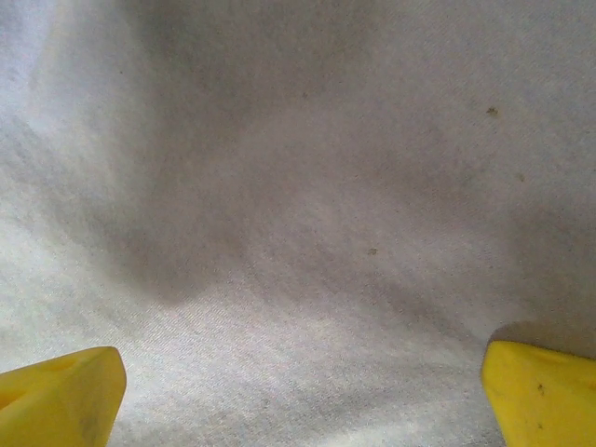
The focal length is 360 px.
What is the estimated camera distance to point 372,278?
0.099 m

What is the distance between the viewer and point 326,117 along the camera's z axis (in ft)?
0.315

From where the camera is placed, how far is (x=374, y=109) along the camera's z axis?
0.092 meters

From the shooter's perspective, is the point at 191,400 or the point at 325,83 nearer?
the point at 325,83

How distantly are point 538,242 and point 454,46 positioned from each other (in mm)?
50

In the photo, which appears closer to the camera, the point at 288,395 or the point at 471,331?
the point at 471,331

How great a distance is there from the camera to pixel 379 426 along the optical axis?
106 millimetres

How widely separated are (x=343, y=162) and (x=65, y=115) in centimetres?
9.8

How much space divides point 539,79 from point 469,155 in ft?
0.070

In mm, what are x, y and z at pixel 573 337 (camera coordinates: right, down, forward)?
(65, 27, 86)

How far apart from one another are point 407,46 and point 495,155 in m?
0.034

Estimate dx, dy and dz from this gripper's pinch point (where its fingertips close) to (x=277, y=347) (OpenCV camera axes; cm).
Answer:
(-0.8, 0.3, 1.9)

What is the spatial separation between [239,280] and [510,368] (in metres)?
0.075

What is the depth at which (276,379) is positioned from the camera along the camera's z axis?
11.4 centimetres

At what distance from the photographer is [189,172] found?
0.367 feet

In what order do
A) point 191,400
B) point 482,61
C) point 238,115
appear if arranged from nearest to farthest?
1. point 482,61
2. point 238,115
3. point 191,400

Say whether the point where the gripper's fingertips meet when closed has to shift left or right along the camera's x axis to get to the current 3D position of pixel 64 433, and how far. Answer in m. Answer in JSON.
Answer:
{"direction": "left", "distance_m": 0.048}

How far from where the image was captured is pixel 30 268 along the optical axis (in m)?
0.141

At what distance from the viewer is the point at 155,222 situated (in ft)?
0.390

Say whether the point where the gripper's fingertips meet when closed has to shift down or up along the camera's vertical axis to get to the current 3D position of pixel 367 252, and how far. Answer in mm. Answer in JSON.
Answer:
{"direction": "up", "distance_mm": 28}

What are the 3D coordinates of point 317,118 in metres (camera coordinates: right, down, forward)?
(0.004, -0.028, 0.097)

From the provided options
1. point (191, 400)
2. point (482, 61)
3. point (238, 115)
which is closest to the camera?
point (482, 61)

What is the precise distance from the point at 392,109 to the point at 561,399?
0.233 feet

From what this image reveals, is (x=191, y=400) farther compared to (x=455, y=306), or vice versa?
(x=191, y=400)

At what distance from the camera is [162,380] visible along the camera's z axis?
0.424 ft

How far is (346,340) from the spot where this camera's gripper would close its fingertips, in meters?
0.016

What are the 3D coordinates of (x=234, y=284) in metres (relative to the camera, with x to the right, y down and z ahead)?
(-0.021, 0.019, 0.113)
